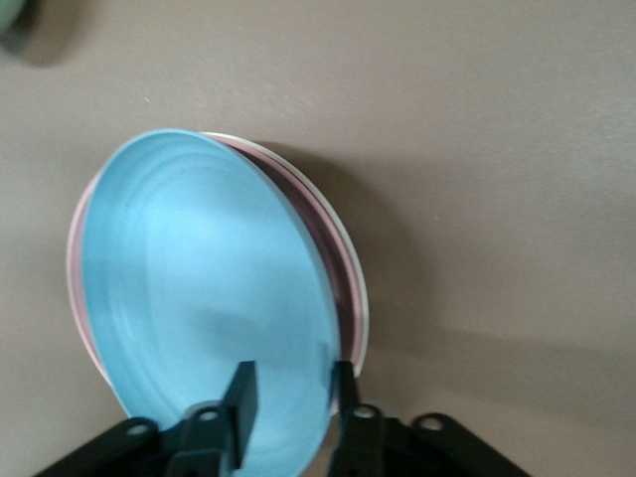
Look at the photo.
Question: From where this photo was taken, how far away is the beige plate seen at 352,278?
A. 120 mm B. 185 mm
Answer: B

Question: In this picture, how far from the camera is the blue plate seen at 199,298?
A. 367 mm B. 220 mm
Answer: B

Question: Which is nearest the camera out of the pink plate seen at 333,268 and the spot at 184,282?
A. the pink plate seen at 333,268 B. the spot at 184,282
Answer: A

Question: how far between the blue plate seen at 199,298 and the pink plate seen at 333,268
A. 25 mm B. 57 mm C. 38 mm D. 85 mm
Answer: D

